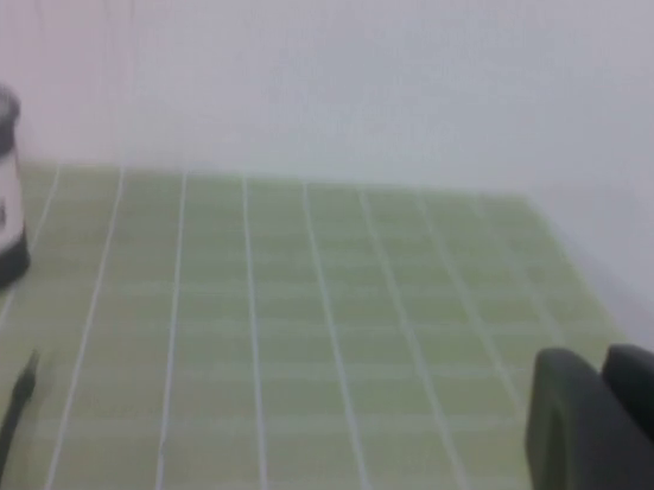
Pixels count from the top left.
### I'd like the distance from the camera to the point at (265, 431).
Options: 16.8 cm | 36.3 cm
36.3 cm

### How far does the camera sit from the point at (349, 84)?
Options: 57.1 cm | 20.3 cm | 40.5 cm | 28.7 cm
57.1 cm

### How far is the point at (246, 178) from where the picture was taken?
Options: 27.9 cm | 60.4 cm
60.4 cm

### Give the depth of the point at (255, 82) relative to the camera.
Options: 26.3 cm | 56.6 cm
56.6 cm

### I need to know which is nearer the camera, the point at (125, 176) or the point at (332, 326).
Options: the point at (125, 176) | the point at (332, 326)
the point at (332, 326)

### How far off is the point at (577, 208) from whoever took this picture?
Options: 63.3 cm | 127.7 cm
63.3 cm

